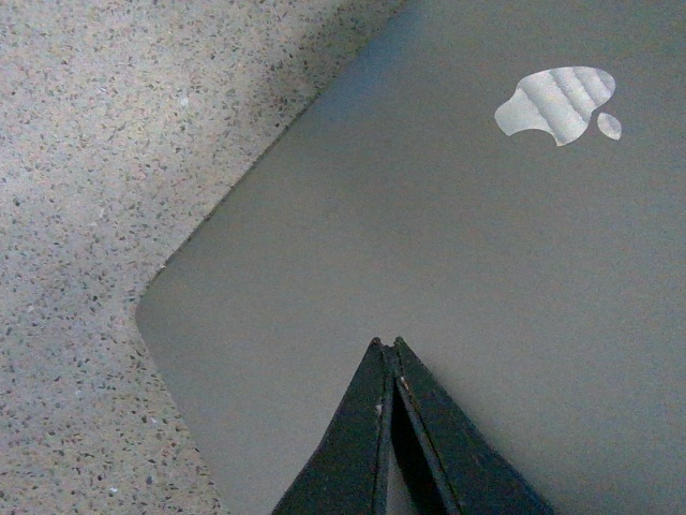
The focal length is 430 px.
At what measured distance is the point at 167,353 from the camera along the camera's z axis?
6.92 inches

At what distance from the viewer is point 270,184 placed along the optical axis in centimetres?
18.9

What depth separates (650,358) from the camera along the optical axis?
0.092m

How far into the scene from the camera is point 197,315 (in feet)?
0.582

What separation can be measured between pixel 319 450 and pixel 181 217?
0.154 m

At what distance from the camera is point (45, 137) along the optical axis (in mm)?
211

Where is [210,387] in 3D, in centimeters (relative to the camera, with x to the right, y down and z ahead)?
(-5.3, 4.9, 17.1)

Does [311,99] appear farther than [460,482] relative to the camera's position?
Yes

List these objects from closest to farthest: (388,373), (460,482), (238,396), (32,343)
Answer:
(460,482)
(388,373)
(238,396)
(32,343)

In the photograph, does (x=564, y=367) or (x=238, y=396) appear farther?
(x=238, y=396)

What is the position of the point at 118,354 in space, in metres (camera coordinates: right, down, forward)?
(-0.096, 0.039, 0.183)

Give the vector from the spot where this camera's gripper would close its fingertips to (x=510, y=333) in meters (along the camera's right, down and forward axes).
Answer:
(0.032, -0.004, 0.003)

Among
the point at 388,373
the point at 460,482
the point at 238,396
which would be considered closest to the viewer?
the point at 460,482

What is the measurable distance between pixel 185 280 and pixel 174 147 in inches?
2.65

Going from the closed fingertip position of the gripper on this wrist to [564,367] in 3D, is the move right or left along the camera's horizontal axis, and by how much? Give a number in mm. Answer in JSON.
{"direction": "right", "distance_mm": 42}

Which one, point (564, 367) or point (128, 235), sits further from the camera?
point (128, 235)

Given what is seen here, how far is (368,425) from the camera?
0.234ft

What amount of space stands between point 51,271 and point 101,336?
0.133ft

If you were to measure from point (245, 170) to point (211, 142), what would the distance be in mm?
23

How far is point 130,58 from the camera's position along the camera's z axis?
0.711ft

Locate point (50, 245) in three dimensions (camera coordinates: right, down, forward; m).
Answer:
(-0.136, -0.009, 0.198)

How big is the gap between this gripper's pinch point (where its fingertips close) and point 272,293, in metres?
0.082

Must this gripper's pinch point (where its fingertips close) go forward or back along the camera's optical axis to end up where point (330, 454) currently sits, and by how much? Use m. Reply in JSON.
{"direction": "back", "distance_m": 0.036}

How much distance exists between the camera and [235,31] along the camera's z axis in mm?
214

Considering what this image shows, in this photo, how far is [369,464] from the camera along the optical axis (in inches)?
2.51

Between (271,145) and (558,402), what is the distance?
15.8cm

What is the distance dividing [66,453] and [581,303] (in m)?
0.200
